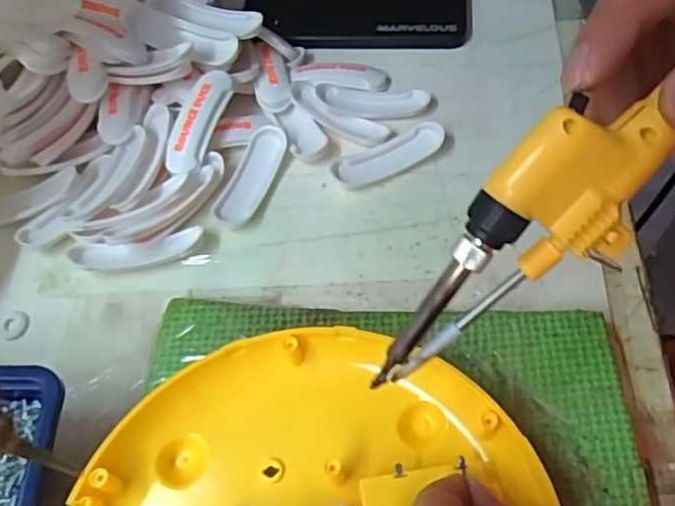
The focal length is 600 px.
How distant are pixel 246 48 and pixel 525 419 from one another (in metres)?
0.28

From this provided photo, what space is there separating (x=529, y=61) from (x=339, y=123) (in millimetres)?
140

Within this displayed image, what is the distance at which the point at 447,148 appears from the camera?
0.36m

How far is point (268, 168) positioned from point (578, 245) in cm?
21.2

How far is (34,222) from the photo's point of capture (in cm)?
35.2

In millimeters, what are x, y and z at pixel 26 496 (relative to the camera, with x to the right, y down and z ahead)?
(-115, 90, 229)

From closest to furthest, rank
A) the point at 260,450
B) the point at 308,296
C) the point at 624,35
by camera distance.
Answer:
the point at 624,35, the point at 260,450, the point at 308,296

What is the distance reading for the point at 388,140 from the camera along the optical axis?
36.3cm

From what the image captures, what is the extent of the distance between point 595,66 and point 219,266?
0.22 m

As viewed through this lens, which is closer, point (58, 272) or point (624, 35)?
point (624, 35)

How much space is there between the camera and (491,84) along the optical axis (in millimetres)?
390

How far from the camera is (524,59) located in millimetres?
400

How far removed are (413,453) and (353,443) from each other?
0.083 feet

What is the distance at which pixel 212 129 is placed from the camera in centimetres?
36.2

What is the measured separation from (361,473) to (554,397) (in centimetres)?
9.2

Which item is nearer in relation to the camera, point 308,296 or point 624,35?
point 624,35

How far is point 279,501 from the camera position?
0.24 meters

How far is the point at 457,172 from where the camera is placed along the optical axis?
35.1 centimetres

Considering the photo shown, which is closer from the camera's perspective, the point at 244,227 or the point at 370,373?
the point at 370,373

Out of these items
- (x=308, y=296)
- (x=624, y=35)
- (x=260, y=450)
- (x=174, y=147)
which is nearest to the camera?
(x=624, y=35)

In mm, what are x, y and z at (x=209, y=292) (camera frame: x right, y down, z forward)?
(-68, 21, 327)

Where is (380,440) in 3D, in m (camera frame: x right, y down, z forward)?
(0.018, 0.079, 0.250)

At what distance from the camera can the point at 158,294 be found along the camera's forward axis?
1.078 ft
